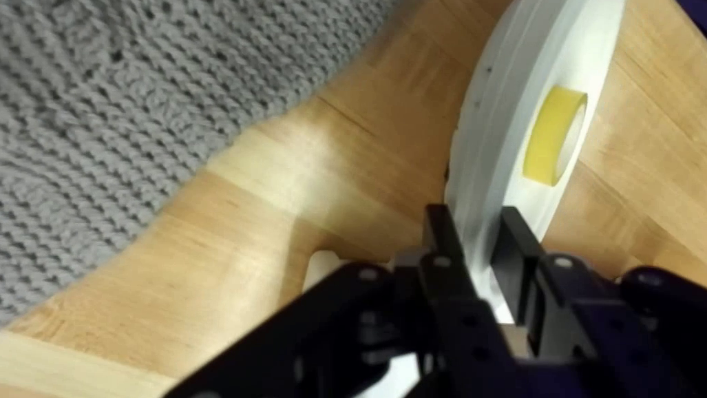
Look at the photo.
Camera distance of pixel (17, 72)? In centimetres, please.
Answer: approx. 16.8 centimetres
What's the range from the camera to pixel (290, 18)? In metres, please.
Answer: approx. 0.200 metres
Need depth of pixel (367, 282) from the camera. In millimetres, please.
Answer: approx. 116 millimetres
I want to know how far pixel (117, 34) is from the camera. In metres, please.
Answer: approx. 0.179 metres
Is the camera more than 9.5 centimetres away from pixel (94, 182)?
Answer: yes
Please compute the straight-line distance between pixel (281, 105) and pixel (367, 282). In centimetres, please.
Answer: approx. 10.7 centimetres
